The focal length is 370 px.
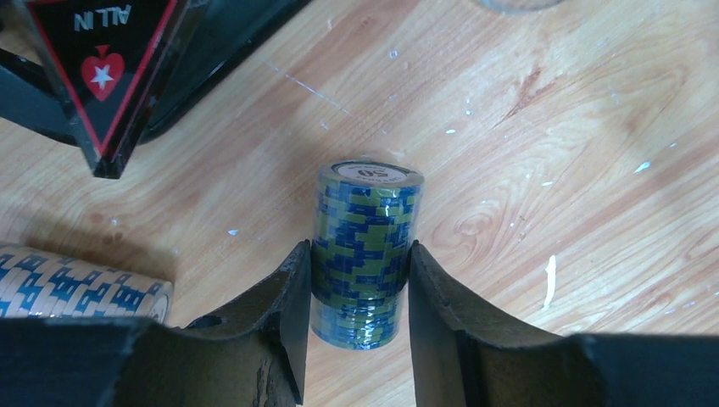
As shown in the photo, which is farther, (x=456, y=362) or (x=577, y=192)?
(x=577, y=192)

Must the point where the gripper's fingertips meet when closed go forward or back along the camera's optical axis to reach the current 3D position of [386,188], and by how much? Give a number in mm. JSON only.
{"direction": "back", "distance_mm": 30}

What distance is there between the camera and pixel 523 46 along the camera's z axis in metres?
0.149

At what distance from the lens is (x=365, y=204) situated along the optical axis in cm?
12.1

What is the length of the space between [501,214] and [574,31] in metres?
0.082

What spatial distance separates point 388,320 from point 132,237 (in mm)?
120

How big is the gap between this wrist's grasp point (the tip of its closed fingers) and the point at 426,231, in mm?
39

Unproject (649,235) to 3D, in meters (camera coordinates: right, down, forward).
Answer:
(0.145, 0.015, 0.185)

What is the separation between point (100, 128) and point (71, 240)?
0.280 feet

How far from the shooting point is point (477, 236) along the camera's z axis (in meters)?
0.178

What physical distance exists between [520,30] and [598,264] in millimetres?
125

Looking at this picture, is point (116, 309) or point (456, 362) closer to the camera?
point (456, 362)

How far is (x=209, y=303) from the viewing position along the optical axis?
0.586ft

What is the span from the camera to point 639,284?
0.643ft

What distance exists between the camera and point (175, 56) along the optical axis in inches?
4.31

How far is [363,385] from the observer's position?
0.672 ft

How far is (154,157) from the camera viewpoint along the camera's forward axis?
0.500 feet

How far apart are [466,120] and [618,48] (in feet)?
0.227

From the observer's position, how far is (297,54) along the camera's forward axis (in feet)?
0.470

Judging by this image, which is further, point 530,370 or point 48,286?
point 48,286

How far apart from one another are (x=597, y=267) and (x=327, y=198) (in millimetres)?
152

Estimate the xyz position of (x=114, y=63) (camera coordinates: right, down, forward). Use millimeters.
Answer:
(-74, -42, 107)

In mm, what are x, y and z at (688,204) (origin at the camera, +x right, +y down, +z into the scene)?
(161, -1, 181)

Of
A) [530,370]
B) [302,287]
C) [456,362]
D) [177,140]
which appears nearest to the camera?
[530,370]

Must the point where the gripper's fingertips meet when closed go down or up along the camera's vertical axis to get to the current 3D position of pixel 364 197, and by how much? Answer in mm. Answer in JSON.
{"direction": "up", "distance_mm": 21}

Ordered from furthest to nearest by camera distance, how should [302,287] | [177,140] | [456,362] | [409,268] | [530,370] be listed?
[177,140] > [409,268] > [302,287] > [456,362] > [530,370]

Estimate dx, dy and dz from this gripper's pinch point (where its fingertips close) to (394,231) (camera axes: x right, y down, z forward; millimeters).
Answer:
(11, -9, -23)
